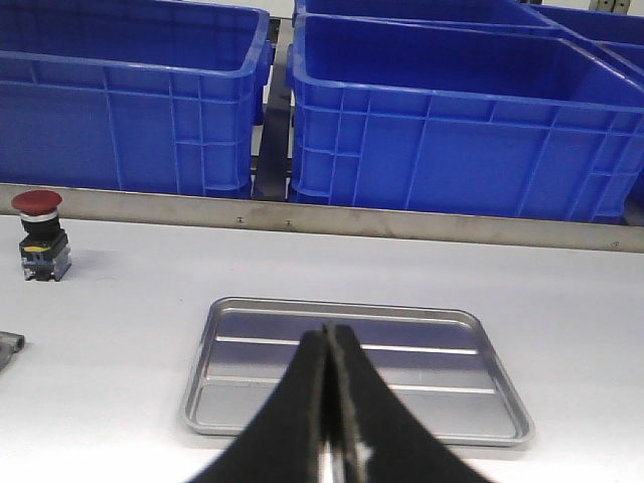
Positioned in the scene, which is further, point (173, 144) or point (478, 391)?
point (173, 144)

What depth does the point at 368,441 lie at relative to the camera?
70mm

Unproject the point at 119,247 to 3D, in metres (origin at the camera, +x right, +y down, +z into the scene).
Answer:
(-0.209, 0.018, 0.522)

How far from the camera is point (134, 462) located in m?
0.299

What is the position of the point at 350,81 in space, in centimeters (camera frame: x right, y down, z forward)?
(5.2, -24.3, 81.0)

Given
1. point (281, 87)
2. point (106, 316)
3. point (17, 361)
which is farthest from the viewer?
point (281, 87)

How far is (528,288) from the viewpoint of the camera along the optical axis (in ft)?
1.698

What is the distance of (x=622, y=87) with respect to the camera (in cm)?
61.1

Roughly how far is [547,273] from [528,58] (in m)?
0.403

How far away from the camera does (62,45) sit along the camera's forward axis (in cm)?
76.8

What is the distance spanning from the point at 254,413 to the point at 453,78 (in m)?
0.653

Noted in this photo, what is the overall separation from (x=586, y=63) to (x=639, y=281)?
0.319 meters

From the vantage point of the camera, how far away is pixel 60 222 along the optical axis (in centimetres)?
55.9

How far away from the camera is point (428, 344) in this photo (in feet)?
1.376

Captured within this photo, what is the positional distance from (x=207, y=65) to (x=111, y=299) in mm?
474

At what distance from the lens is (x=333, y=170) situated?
1.841 feet

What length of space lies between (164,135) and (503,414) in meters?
0.417

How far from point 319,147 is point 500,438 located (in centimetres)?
33.5

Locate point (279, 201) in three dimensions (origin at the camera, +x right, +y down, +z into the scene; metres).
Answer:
(-0.047, -0.033, 0.579)

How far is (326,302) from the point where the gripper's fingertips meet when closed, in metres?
0.351

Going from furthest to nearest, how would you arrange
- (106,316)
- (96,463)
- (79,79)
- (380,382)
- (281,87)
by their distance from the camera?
1. (281,87)
2. (79,79)
3. (106,316)
4. (96,463)
5. (380,382)

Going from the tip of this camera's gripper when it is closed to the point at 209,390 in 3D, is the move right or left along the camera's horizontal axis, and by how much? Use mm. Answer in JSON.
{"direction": "left", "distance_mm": 80}

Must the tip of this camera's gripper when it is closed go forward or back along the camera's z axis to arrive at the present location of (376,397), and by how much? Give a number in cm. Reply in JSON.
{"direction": "back", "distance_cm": 3.4}

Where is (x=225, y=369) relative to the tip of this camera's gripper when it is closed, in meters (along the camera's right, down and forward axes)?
(-0.073, 0.072, 0.255)

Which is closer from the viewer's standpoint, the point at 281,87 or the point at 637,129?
the point at 637,129

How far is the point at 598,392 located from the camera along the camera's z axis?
1.273 ft

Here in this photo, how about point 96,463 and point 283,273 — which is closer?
point 96,463
